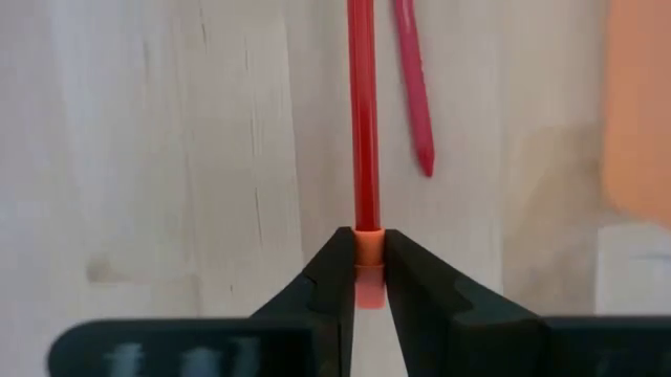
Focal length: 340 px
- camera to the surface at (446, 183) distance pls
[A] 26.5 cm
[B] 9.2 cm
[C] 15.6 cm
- [C]
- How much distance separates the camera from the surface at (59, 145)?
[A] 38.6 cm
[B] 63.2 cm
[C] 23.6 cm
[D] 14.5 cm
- [D]
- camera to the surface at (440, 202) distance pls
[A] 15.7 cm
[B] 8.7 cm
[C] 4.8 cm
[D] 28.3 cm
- [A]
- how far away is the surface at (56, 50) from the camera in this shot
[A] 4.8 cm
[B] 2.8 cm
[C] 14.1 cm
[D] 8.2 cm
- [C]
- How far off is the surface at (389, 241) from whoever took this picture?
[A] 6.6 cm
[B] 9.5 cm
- [B]
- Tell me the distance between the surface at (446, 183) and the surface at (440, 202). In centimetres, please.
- 0.9 cm.
